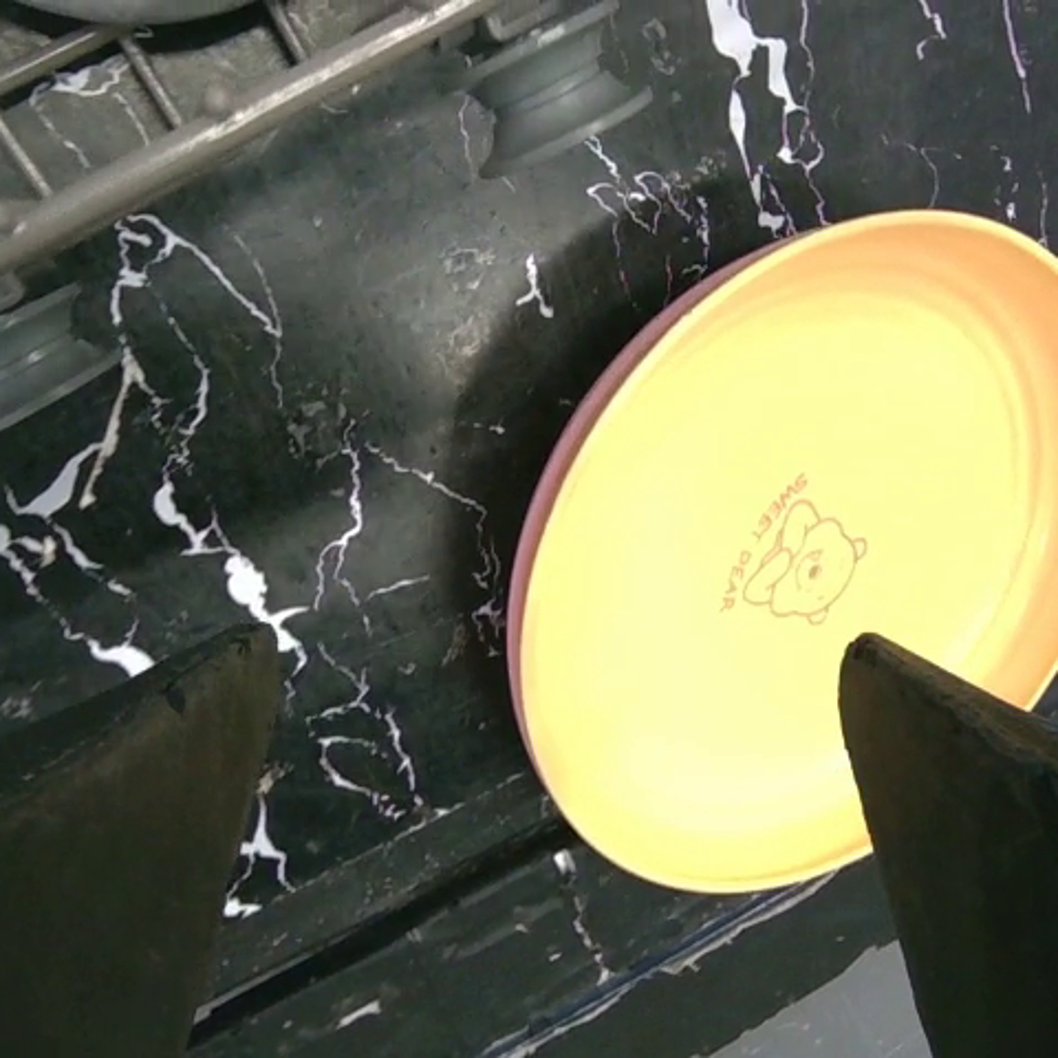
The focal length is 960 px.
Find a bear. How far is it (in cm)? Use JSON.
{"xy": [803, 574], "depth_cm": 28.1}
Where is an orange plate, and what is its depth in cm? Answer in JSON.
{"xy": [843, 468], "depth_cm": 27.2}
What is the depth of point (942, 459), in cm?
28.4
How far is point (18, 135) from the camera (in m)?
0.187
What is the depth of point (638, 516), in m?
0.250
